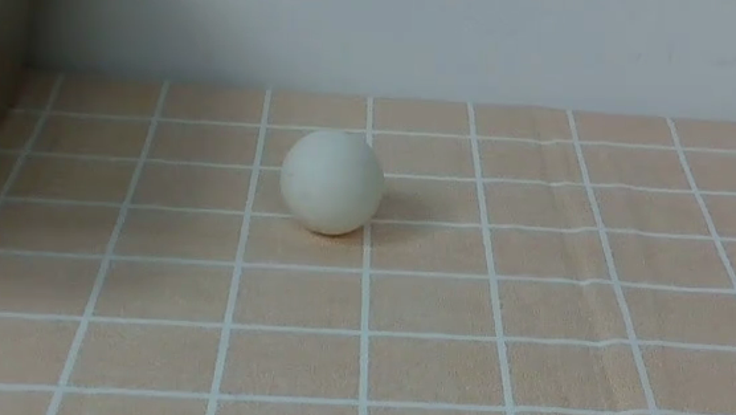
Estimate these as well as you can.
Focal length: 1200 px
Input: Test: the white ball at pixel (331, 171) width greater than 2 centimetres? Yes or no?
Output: yes
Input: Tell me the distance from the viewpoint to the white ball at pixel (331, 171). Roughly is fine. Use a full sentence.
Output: The z-distance from the camera to the white ball at pixel (331, 171) is 45 centimetres.
